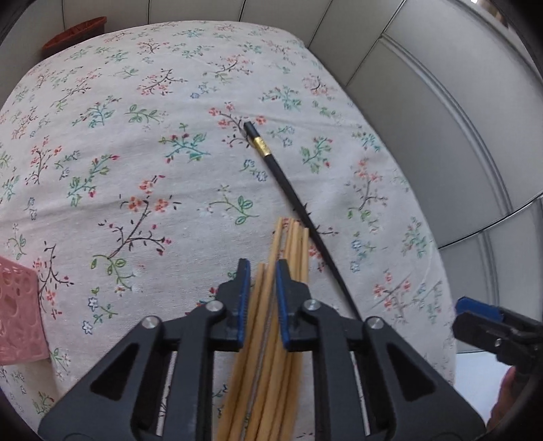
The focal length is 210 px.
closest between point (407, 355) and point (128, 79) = point (407, 355)
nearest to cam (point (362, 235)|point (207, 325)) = point (207, 325)
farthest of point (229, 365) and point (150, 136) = point (150, 136)
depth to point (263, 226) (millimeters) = 145
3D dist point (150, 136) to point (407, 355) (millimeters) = 207
